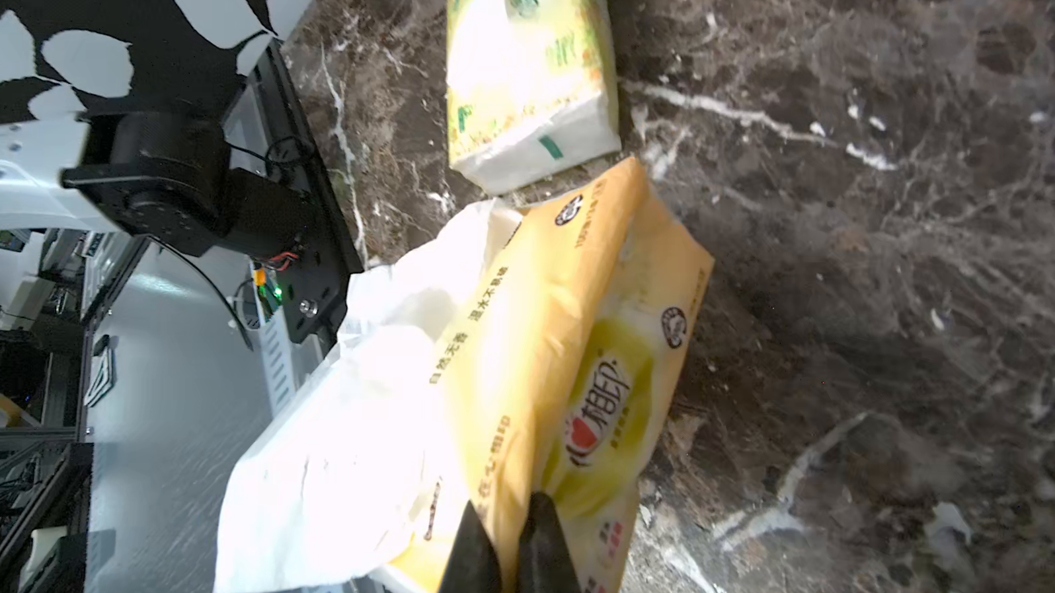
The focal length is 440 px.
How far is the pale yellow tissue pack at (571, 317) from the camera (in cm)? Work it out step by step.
True size ≈ 8.9 cm
Edges: (501, 566), (614, 166)
Apparent size = √((614 - 501)² + (566 - 166)²) = 416 px
Depth = focal length × true size / apparent size = 440 × 8.9 / 416 = 9.4 cm
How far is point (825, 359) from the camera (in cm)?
16.5
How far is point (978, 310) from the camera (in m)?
0.145
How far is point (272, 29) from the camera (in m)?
0.572
